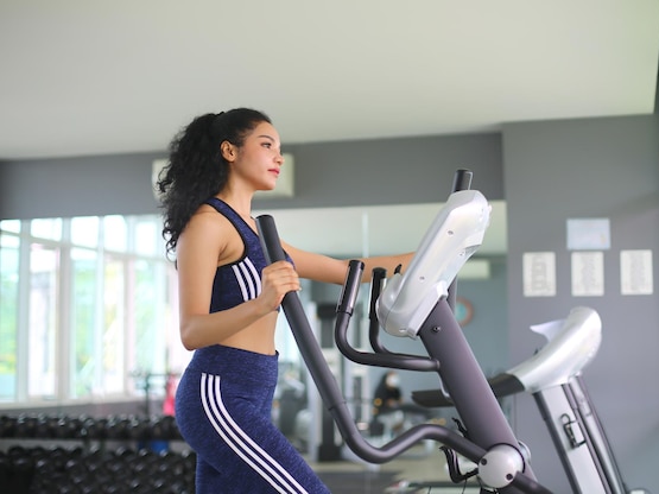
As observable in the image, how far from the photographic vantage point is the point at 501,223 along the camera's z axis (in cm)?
595

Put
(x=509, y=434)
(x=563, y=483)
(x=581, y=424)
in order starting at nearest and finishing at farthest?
(x=509, y=434) < (x=581, y=424) < (x=563, y=483)

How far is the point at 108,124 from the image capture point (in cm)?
578

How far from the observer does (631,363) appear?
551 centimetres

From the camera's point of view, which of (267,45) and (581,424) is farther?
(267,45)

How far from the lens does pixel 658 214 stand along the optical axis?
5.61 meters

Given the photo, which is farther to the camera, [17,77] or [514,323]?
[514,323]

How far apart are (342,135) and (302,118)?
0.60m

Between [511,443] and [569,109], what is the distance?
4.38 meters

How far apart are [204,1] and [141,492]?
326 cm

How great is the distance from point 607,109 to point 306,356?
460 cm

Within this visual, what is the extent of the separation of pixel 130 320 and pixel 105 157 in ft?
4.37

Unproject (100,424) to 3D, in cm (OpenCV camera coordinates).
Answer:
(-157, 121, 641)

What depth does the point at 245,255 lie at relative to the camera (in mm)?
1857

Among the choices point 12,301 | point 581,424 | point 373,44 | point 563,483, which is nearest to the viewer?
point 581,424

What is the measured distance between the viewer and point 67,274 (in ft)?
23.2

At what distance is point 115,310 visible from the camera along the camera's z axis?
7257 mm

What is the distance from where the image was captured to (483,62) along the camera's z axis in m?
4.53

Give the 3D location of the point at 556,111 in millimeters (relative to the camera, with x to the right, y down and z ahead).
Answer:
(1348, -808, 5560)

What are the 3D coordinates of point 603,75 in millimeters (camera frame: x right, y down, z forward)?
(1406, -879, 4795)

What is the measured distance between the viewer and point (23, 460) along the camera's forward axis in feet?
20.3

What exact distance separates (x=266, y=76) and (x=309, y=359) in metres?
3.54

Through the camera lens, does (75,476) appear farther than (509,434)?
Yes
